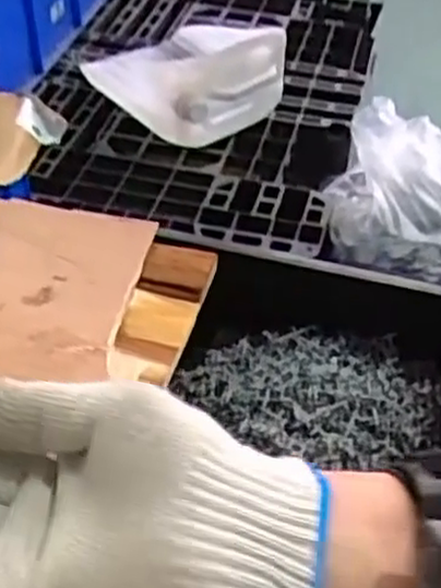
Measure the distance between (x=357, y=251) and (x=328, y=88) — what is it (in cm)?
60.7

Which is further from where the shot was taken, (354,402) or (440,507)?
(354,402)

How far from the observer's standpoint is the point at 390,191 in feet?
4.097

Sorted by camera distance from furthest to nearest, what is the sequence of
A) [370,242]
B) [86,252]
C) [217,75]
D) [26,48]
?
[26,48]
[217,75]
[370,242]
[86,252]

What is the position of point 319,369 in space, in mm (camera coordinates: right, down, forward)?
(132, 101, 1065)

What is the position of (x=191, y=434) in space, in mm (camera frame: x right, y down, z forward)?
(-10, 49, 280)

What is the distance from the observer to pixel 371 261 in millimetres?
1251

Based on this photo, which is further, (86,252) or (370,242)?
(370,242)

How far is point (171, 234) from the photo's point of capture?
47.05 inches

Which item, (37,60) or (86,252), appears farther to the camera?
(37,60)

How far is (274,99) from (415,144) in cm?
43.9

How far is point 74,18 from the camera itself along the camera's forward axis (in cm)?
181.6

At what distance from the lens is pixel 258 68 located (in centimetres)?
153.8

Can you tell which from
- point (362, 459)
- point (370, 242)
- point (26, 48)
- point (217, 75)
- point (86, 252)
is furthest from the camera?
point (26, 48)

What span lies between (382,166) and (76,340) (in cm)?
82.7

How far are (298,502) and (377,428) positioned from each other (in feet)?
2.525

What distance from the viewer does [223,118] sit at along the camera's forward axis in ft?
5.003

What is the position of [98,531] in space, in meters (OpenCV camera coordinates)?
(-0.040, 0.078, 0.261)

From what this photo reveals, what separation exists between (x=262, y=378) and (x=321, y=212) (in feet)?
1.474

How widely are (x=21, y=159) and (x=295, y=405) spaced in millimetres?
636

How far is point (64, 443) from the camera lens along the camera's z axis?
0.300 meters

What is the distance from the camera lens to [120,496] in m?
0.266

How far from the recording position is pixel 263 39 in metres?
1.483
